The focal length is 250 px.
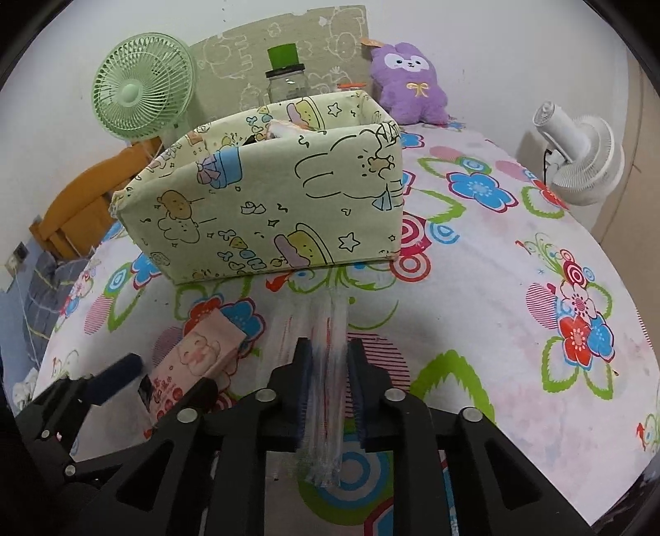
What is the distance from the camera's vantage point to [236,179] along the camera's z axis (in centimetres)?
12.4

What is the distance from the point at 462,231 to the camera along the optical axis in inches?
7.33

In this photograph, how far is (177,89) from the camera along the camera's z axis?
0.882 ft

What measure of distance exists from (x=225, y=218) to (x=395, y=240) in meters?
0.108

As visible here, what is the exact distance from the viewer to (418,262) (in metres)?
0.174

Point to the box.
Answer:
(268,206)

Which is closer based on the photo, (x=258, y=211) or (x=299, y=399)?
(x=299, y=399)

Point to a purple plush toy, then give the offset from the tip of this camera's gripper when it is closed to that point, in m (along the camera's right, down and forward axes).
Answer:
(408, 83), offset (0.146, -0.403, 0.213)

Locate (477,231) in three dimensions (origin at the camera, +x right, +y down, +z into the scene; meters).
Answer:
(0.125, -0.042, 0.184)

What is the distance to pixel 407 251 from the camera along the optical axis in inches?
7.19

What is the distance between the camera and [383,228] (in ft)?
0.500

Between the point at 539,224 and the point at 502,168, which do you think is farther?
the point at 502,168

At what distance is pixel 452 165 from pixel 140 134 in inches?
20.02

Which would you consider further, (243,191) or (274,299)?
(274,299)

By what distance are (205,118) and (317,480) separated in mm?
696

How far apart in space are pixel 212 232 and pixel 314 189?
0.074 metres

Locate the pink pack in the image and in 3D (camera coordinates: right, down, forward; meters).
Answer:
(198, 355), at (-0.083, 0.047, 0.143)

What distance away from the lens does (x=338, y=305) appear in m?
0.161

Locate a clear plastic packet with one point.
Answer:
(328,318)

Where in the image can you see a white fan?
(585, 161)

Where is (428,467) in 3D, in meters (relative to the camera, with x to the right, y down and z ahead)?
(0.025, 0.046, 0.047)

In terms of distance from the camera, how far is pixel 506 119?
0.463 metres

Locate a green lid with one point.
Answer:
[283, 56]
